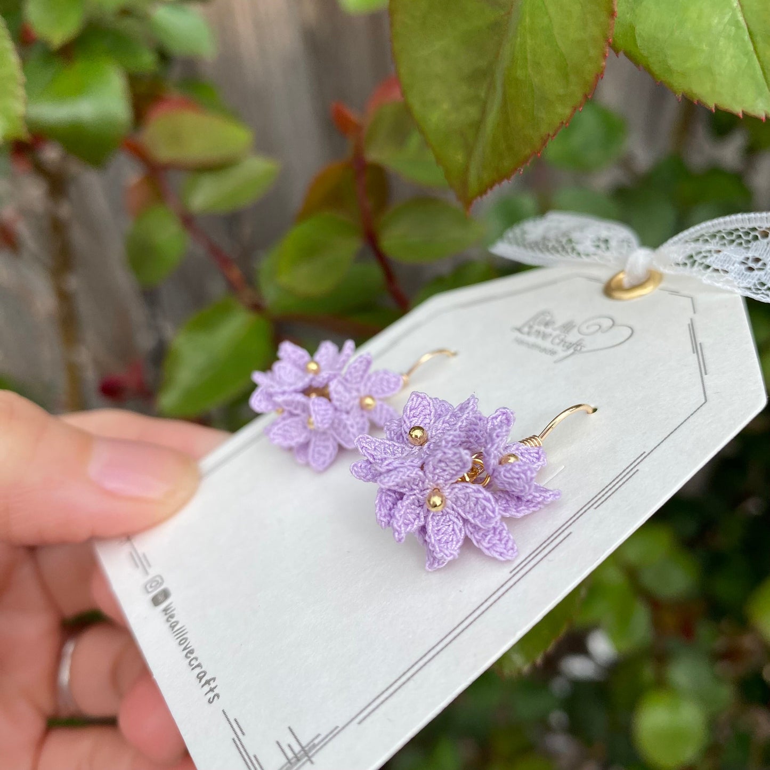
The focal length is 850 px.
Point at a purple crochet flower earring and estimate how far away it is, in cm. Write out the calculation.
Position in the image: (454, 475)
Edges: (353, 472), (558, 493)
Span in pixels = sqrt((558 - 353)^2 + (493 - 472)^2) = 206 px
Real span: about 2.5 cm
Distance from the camera = focal length * real span / span in pixels = 850 * 2.5 / 206 = 10.3 cm
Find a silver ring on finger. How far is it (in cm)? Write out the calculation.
Position in the image: (65, 681)
Edges: (65, 718), (69, 637)
Span in pixels = sqrt((69 - 65)^2 + (718 - 637)^2) = 81 px
Real span: about 1.5 cm
Distance from the camera = focal length * real span / span in pixels = 850 * 1.5 / 81 = 15.7 cm
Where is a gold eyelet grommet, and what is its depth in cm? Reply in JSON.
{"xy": [631, 291], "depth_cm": 11.8}
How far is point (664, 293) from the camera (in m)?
0.12
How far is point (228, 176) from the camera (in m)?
0.17
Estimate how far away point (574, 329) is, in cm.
11.8
